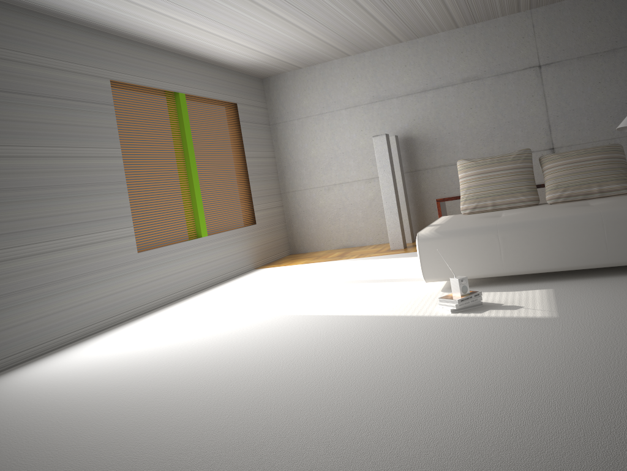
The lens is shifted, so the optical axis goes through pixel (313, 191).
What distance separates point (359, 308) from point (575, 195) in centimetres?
247

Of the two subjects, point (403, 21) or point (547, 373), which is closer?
point (547, 373)

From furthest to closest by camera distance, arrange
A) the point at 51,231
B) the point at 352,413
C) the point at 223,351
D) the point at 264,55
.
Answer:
the point at 264,55
the point at 51,231
the point at 223,351
the point at 352,413

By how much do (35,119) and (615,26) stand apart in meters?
7.39

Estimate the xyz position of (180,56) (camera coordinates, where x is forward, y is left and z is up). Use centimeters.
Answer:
(729, 179, 183)

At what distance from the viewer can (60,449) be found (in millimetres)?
2582

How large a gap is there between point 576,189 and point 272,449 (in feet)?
13.9

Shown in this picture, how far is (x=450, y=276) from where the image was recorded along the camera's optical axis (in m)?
4.60

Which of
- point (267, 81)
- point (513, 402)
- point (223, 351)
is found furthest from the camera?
point (267, 81)

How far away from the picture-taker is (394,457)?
2.00 m

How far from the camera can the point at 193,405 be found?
2.88 metres

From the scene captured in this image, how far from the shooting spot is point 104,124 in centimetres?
578

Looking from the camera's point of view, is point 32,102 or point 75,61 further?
point 75,61

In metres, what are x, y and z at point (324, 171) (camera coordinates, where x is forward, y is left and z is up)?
(9.23, -0.19, 0.35)

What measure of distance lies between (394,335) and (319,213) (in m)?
5.78

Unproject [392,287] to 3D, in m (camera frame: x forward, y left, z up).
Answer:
(5.18, -0.76, -0.91)

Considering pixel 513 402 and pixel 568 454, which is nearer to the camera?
pixel 568 454

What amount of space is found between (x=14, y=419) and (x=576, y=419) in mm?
2962

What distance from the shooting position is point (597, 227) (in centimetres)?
417

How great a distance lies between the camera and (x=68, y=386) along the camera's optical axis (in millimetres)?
3618

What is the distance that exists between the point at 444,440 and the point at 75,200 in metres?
4.34

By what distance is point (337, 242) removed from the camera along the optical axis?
922 cm

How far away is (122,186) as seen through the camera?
5898 mm
